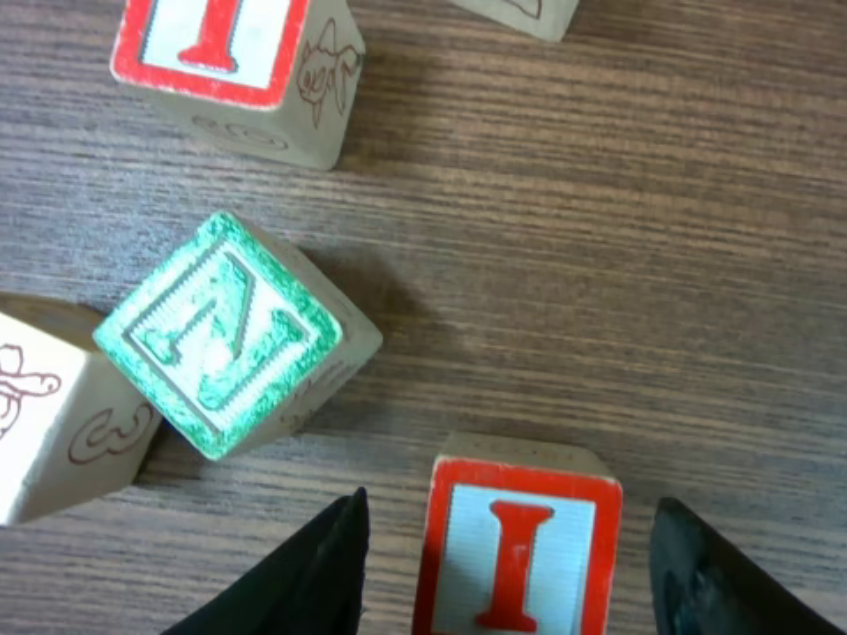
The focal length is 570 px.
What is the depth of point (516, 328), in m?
0.121
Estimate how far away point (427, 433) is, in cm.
12.0
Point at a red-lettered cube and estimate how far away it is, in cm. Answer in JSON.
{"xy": [246, 64], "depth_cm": 9.5}
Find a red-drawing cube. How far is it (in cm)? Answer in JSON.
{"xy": [524, 494], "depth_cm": 8.6}
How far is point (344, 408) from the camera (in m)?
0.120
